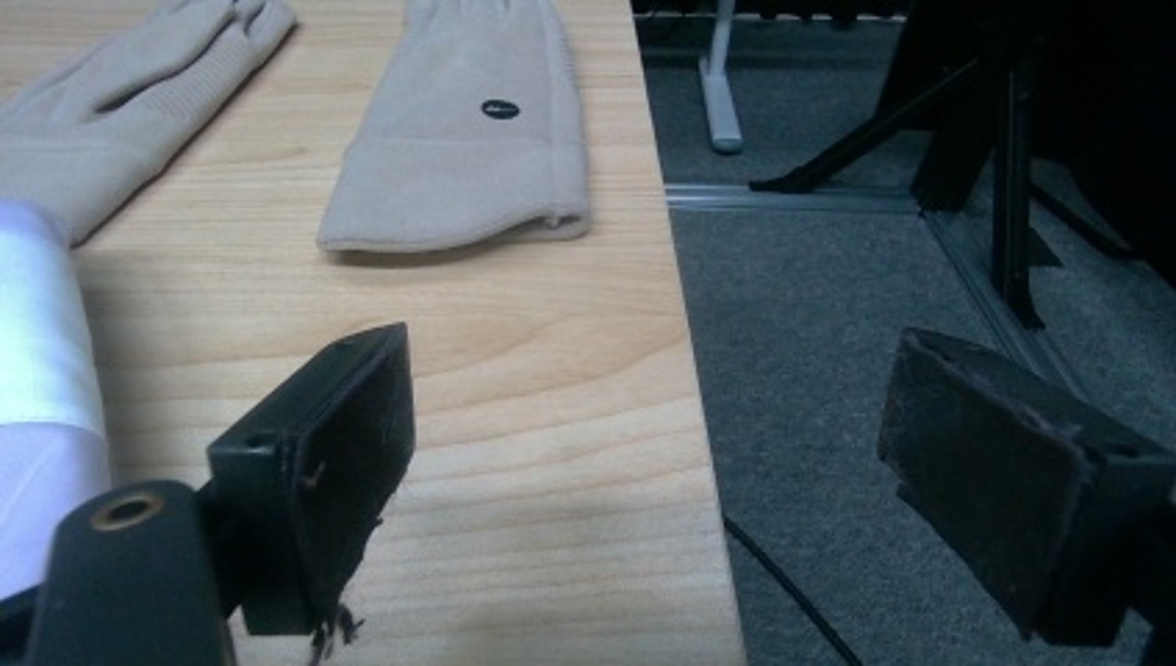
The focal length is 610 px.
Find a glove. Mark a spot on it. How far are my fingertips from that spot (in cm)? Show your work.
Where the fingertips would meet: pixel (634, 367), depth ≈ 11.2 cm
Glove: pixel (464, 162), depth ≈ 20.9 cm
Forward = object depth - fingertip depth = 20.9 - 11.2 = 9.7 cm
Right of the fingertips ≈ -5.1 cm
Down from the fingertips ≈ -6.6 cm
Straight-line distance = √(forward² + right² + down²) = √(9.7² + (-5.1)² + (-6.6)²) = 12.8 cm
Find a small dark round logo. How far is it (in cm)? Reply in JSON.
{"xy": [500, 109], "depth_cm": 23.4}
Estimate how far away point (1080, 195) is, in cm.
125.9
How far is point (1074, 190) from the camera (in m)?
1.27
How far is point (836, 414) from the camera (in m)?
0.90
